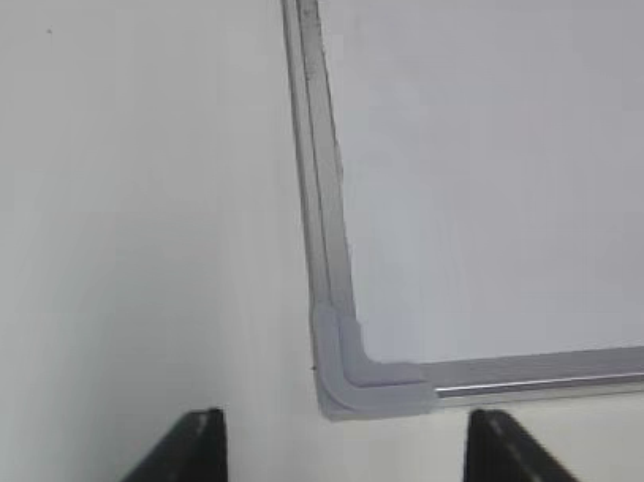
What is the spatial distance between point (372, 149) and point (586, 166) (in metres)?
0.109

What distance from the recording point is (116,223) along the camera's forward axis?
38.3 centimetres

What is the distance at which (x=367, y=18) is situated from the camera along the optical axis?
1.452 feet

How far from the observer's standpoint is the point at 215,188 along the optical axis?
1.290ft

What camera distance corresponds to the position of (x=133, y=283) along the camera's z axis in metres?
0.368

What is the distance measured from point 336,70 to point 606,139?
14.6cm

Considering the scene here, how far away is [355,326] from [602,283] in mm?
119

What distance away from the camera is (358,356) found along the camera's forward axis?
1.138 feet

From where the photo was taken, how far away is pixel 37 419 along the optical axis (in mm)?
337

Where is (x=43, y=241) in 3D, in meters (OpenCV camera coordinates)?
(-0.135, 0.000, 0.378)

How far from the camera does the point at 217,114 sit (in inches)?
16.32

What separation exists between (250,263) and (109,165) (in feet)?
0.302

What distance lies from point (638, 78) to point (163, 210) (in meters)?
0.262

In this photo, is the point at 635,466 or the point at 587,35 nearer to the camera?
the point at 635,466

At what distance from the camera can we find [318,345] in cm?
34.8

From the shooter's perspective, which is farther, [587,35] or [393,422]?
[587,35]

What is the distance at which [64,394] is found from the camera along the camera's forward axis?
343mm

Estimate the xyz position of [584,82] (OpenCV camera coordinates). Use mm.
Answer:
(141, -85, 424)

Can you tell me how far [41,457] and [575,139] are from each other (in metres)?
0.299

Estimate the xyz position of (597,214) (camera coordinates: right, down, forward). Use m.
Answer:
(0.136, -0.013, 0.386)
